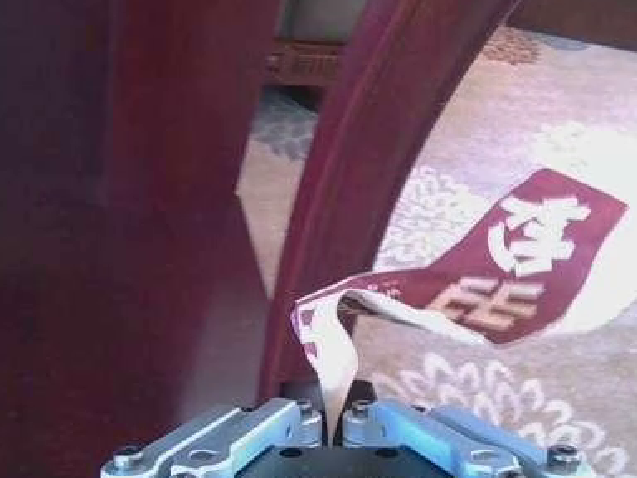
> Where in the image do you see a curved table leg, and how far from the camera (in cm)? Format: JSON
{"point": [430, 57], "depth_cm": 37.0}
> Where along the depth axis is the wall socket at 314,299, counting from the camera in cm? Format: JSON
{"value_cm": null}
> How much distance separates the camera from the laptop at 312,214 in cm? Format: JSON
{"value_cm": null}
